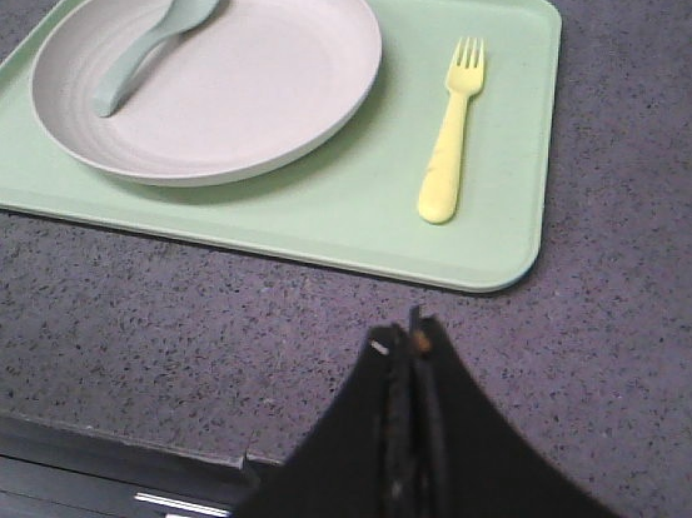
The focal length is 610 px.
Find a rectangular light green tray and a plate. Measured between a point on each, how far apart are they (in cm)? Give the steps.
Rectangular light green tray: at (339, 208), depth ≈ 36.2 cm
Plate: at (237, 98), depth ≈ 41.6 cm
Offset in the image plane ≈ 10.4 cm
Depth offset = 41.6 − 36.2 = 5.4 cm
Straight-line distance = √(offset in the image plane² + depth offset²) = √(10.4² + 5.4²) = 11.7 cm
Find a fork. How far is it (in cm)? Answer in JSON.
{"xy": [467, 66], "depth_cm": 43.6}
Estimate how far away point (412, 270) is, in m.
0.332
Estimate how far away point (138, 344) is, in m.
0.314
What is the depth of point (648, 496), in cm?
26.5
